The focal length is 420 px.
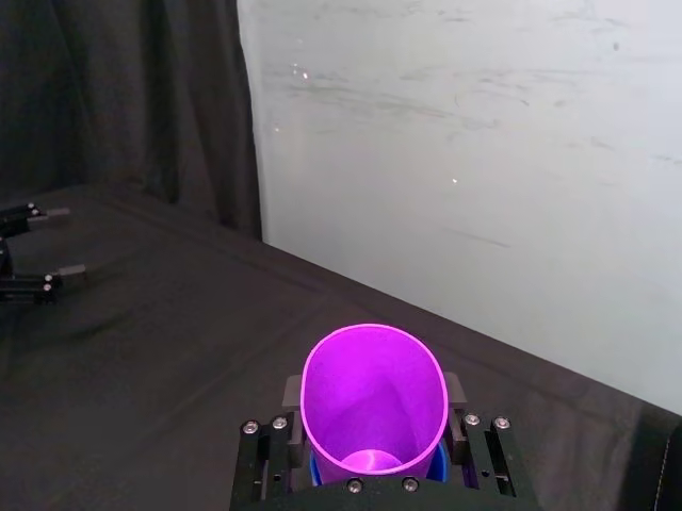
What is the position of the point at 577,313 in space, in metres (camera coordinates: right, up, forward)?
(0.360, -0.080, 0.646)

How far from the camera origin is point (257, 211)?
96.6 centimetres

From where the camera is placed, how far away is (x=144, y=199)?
717 millimetres

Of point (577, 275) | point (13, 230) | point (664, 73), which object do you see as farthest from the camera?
point (577, 275)

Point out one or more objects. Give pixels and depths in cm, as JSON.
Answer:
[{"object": "purple cup", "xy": [374, 401], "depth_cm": 19.6}]

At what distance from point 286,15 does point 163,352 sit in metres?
0.649

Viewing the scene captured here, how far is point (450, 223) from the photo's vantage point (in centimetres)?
71.9

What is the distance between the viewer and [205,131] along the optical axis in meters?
0.856

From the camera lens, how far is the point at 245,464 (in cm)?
14.2

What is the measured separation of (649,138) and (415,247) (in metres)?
0.387

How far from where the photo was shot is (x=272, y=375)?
0.368m

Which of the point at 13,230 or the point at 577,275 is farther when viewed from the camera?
the point at 577,275

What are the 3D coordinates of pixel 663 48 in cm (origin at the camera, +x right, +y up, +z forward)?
(35.8, 24.1, 46.9)

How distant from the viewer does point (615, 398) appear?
346 mm

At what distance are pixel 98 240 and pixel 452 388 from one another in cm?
57.9

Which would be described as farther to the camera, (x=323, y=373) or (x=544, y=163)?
(x=544, y=163)

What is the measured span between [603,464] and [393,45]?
2.018 feet

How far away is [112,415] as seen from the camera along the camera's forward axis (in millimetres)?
328
